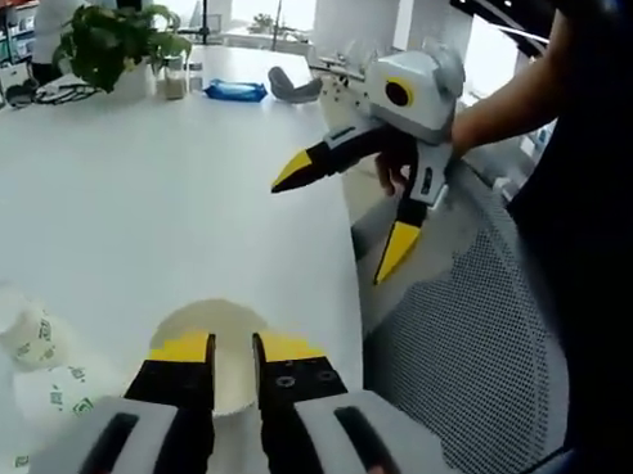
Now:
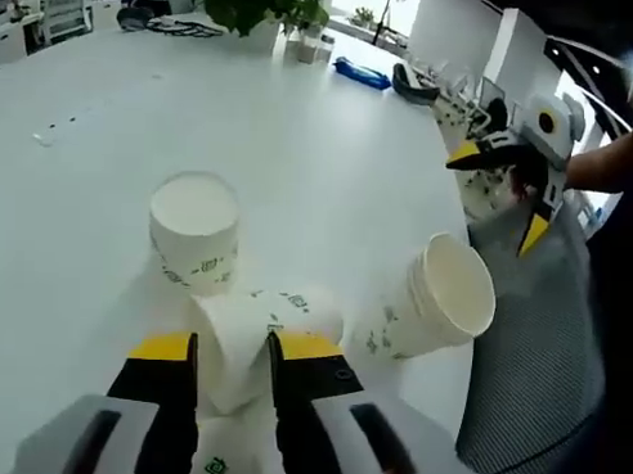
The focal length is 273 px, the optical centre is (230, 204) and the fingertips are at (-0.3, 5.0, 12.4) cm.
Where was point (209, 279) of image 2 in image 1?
[33, 358]
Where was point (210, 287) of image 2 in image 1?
[37, 363]
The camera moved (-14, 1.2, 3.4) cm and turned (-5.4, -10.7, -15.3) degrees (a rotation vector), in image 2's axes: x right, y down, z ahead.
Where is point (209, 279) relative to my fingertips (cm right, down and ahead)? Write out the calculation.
Same point in image 1: (33, 358)
Lens distortion: too large to triangulate
Estimated depth ~ 16.8 cm
Right of the camera ~ -1.4 cm
Down from the camera ~ 4.8 cm
From the fingertips = (right, down, depth) - fingertips = (-1.4, 4.8, 16.8) - (-0.3, 5.0, 12.4) = (-1.1, -0.2, 4.4) cm
Between the fingers? no
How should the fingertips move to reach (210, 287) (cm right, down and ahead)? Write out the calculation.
Same point in image 1: (37, 363)
Lens distortion: too large to triangulate
Estimated depth ~ 17.5 cm
Right of the camera ~ -1.4 cm
Down from the camera ~ 5.5 cm
From the fingertips = (right, down, depth) - fingertips = (-1.4, 5.5, 17.5) - (-0.3, 5.0, 12.4) = (-1.1, 0.5, 5.1) cm
Between the fingers? no
